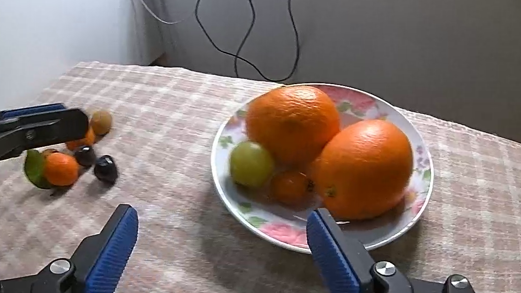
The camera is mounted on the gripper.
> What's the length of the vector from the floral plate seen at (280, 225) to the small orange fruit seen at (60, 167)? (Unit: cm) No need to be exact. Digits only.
21
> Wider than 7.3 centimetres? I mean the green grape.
No.
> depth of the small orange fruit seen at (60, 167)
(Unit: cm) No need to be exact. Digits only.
24
